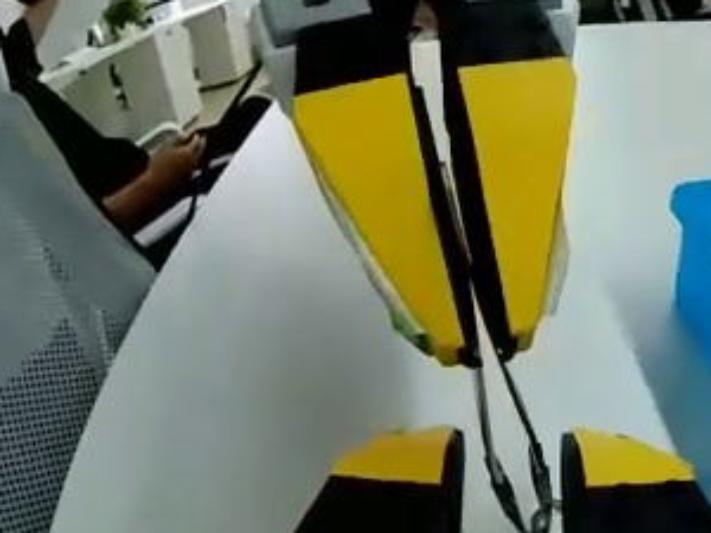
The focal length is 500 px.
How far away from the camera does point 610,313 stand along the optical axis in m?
0.190

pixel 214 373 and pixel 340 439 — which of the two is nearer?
pixel 340 439

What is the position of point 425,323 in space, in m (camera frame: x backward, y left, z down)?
(-0.066, -0.009, 0.008)

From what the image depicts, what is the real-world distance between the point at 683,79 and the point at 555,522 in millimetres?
444

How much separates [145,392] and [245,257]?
10.7 centimetres

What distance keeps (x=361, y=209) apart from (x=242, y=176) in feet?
1.128

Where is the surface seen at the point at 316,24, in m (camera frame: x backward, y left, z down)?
(-0.095, 0.011, -0.049)

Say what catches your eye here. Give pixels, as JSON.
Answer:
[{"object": "tweezers", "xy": [496, 411]}]

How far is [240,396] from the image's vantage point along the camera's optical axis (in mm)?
210

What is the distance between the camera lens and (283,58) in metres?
0.099

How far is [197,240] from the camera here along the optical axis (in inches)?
13.00

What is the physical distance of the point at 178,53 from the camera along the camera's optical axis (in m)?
3.126

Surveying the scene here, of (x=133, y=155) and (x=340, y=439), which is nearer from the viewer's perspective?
(x=340, y=439)

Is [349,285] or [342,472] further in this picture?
[349,285]

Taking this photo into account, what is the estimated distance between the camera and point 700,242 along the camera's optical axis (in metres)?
0.145

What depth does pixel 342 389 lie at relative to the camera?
0.200 metres

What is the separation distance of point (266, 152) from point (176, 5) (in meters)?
4.393

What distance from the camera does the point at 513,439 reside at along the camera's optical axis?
16.0cm
